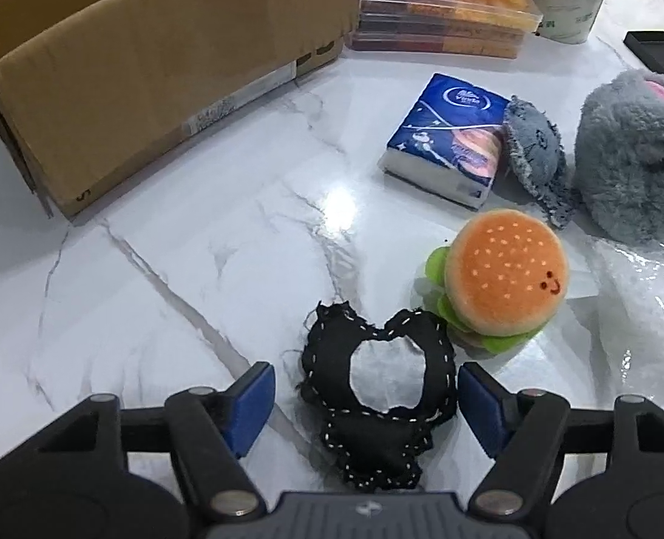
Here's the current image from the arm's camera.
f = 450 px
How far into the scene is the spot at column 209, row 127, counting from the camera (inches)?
about 9.4in
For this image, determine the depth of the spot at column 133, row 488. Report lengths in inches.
about 2.3in
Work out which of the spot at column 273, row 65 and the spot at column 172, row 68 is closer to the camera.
the spot at column 172, row 68
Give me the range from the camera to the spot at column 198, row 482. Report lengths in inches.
about 2.5in
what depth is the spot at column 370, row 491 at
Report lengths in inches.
about 5.4in
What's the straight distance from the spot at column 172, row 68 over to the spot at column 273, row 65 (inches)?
about 2.4in
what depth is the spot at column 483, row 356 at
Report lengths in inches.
about 6.9in
